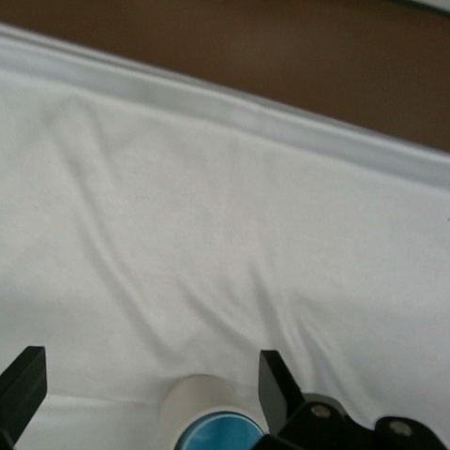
How far is it from the fingertips to the mug @ x=197, y=398? 7.6 in
Compute the left/right, up/down and forward/back components of the move to the cup @ x=222, y=436, in the hand frame. Right by 1.9 in, down by 4.7 in, forward by 4.8 in
